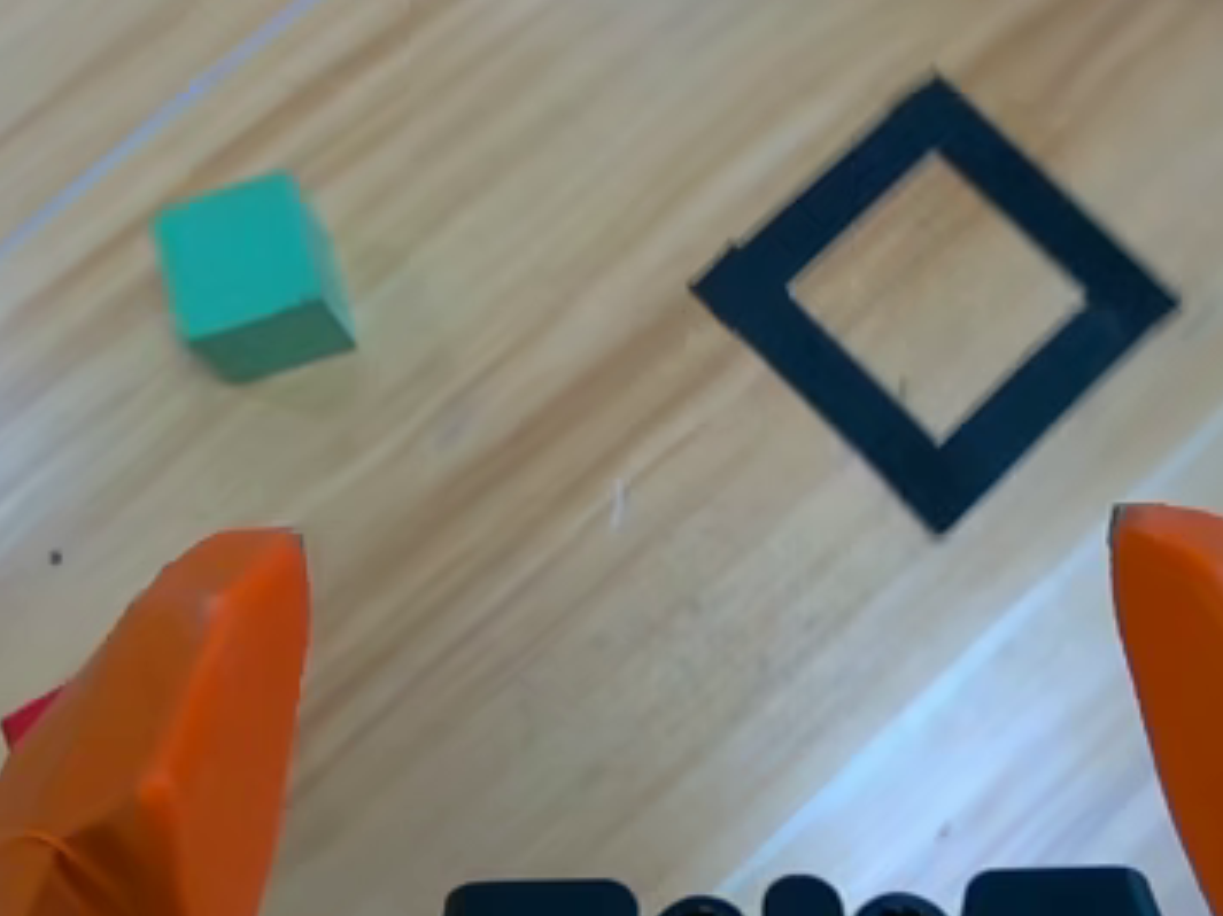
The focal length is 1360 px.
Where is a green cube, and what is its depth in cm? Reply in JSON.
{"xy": [260, 304], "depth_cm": 36.1}
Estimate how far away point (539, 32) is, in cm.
41.9
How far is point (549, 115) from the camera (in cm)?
41.2
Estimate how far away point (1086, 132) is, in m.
0.402
